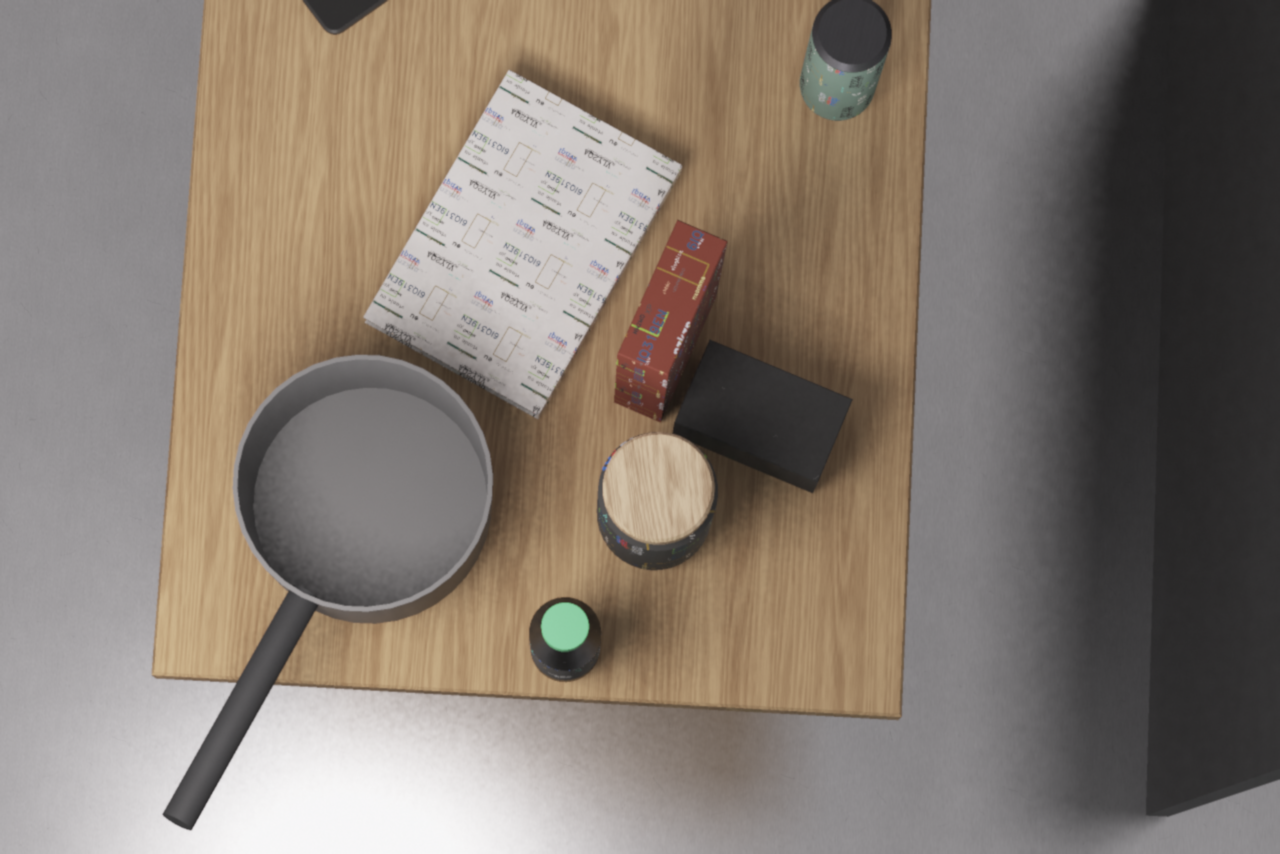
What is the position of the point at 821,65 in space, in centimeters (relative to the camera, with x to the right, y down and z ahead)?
(12.0, -24.0, 230.8)

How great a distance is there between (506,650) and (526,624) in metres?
0.022

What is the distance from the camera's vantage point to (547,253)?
2.382 meters

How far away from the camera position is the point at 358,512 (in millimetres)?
2364

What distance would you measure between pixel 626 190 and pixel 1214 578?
67.7 centimetres

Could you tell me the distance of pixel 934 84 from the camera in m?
3.167

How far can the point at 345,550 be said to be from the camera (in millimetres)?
2360

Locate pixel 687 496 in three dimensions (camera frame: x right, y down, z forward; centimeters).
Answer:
(3.1, 4.5, 224.7)

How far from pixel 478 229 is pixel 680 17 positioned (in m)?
0.211

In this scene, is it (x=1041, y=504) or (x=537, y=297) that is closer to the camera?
(x=537, y=297)

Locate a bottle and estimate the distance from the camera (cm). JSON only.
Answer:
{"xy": [565, 639], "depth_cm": 222.6}

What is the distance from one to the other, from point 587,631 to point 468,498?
0.183 metres

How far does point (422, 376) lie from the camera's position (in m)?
2.298

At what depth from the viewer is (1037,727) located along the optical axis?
3.070 metres

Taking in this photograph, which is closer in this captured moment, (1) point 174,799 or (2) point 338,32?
(1) point 174,799

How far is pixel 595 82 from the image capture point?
2.422 meters

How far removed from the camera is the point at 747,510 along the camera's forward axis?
237.4 centimetres

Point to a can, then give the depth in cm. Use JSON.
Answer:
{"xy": [845, 58], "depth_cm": 229.0}

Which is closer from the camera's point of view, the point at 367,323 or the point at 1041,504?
the point at 367,323
